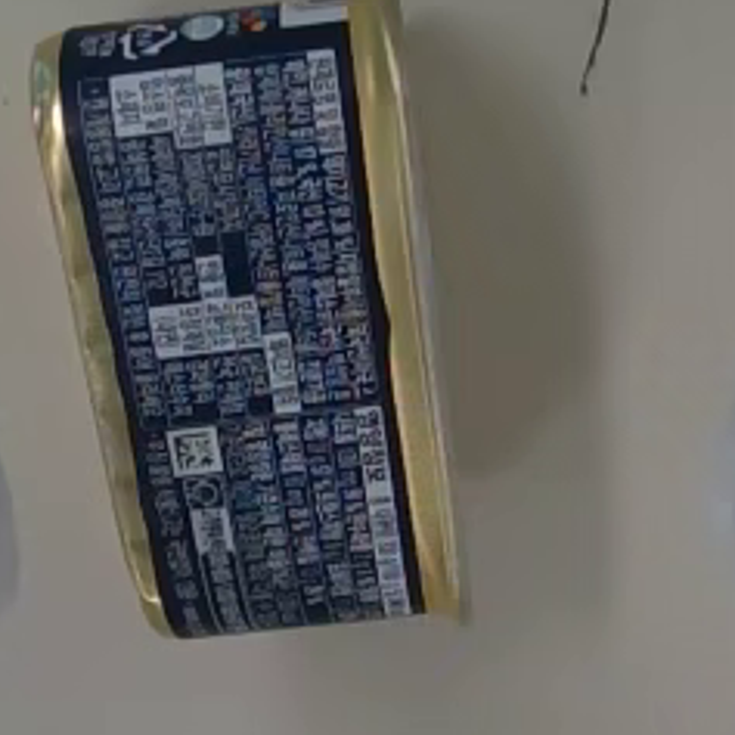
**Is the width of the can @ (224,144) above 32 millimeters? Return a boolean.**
true

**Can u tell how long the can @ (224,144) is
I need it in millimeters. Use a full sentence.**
Physically, the can @ (224,144) is about 90 millimeters in length.

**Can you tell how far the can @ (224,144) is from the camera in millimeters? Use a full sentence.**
The can @ (224,144) sits 162 millimeters from the camera.

